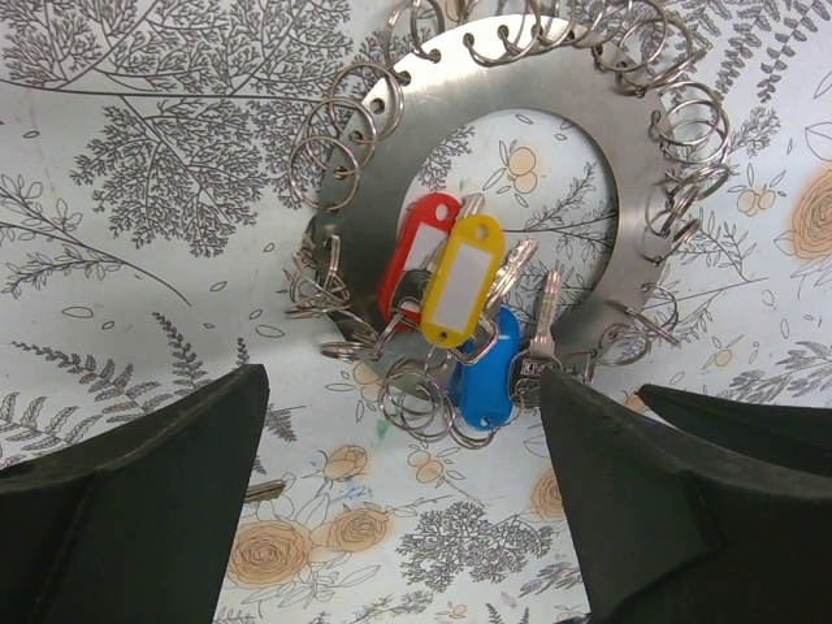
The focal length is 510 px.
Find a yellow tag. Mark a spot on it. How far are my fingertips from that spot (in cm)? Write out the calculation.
Where the fingertips would meet: at (401, 378), depth ≈ 14.9 cm
Yellow tag: at (475, 247), depth ≈ 17.8 cm
Forward = object depth − fingertip depth = 17.8 − 14.9 = 2.9 cm
Right of the fingertips ≈ 2.5 cm
Down from the fingertips ≈ -4.2 cm
Distance = √(forward² + right² + down²) = √(2.9² + 2.5² + (-4.2)²) = 5.7 cm
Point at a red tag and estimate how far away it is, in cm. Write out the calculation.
Pixel: (429, 224)
Edges: (382, 316), (443, 194)
Apparent size = √((443 − 382)² + (316 − 194)²) = 136 px
True size ≈ 4.6 cm
Distance = focal length × true size / apparent size = 510 × 4.6 / 136 = 17.2 cm
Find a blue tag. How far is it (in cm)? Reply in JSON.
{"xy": [486, 406], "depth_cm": 19.5}
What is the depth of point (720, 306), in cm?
22.9
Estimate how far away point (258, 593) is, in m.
0.23
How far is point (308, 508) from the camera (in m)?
0.22
